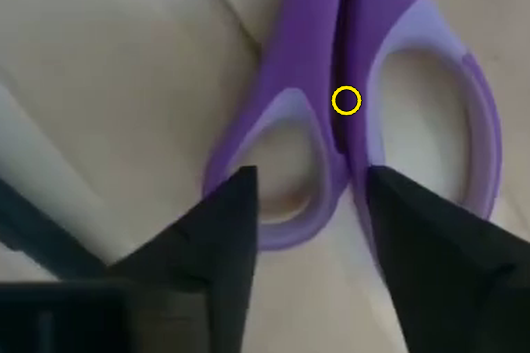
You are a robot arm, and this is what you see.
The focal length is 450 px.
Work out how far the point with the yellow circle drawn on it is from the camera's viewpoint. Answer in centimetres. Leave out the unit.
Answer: 10.3
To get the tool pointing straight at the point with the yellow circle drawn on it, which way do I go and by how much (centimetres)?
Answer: 0.4 right, 2.3 up
